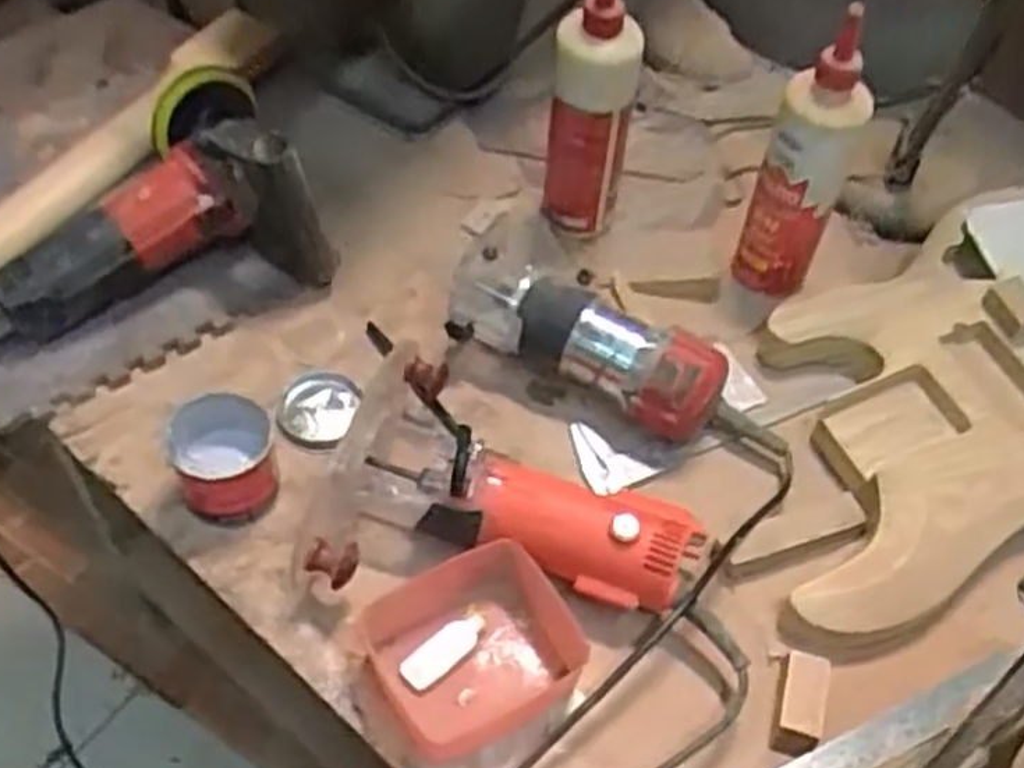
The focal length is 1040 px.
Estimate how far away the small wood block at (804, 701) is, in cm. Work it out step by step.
Edge pixels: (810, 653), (798, 736)
Physical size ≈ 5.8 cm
Size in pixels = √((810 − 798)² + (736 − 653)²) = 84 px
Distance from the camera = focal length × physical size ÷ size in pixels = 1040 × 5.8 ÷ 84 = 71.8 cm
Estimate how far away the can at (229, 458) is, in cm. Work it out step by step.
Edge pixels: (221, 393), (222, 524)
Physical size ≈ 9.6 cm
Size in pixels = √((222 − 221)² + (524 − 393)²) = 131 px
Distance from the camera = focal length × physical size ÷ size in pixels = 1040 × 9.6 ÷ 131 = 76.2 cm
